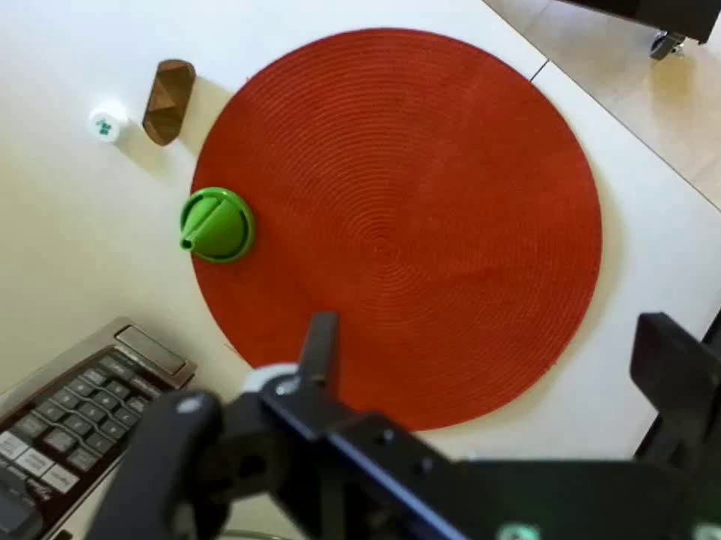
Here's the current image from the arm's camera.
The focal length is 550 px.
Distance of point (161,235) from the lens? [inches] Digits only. 21.0
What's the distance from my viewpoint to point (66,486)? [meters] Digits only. 0.372
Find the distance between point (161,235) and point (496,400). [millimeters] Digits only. 358
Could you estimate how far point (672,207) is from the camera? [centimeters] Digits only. 44.8
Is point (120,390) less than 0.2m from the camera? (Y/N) N
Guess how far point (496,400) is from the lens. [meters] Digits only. 0.527
